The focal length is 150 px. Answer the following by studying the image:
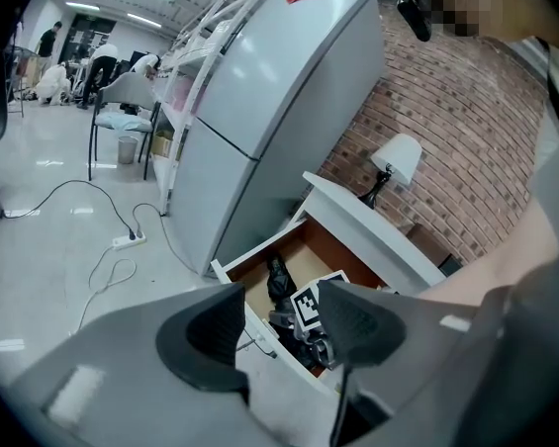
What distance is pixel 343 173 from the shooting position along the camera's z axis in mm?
809

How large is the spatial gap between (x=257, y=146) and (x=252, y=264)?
33.0 centimetres

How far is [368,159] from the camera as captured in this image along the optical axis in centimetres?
71.4

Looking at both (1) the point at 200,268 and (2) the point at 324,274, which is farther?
(1) the point at 200,268

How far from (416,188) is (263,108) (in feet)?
2.669

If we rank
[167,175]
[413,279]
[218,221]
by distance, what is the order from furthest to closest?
[167,175] > [218,221] > [413,279]

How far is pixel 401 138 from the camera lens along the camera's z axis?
46.5 cm

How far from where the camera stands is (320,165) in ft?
2.627

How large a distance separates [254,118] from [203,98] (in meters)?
0.415

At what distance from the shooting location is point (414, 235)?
0.547m

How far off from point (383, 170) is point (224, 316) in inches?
32.31

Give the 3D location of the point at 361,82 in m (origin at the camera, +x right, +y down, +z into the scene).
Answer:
(0.378, -0.651, 0.463)

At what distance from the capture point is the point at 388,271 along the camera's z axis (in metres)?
0.286

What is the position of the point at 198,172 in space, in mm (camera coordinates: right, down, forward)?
(-353, -215, 583)

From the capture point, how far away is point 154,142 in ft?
3.191

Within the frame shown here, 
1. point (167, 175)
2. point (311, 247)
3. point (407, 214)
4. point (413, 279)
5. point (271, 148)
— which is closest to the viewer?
point (413, 279)

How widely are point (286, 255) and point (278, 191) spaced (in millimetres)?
325

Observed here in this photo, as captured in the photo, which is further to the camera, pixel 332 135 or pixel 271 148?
pixel 332 135

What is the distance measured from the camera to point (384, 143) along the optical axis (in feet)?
2.127

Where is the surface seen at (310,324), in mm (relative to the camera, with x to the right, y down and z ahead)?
(46, 160, 210)

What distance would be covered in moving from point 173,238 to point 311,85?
3.332ft

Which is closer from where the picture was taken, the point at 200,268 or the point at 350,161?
the point at 200,268

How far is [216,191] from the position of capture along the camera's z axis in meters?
0.523
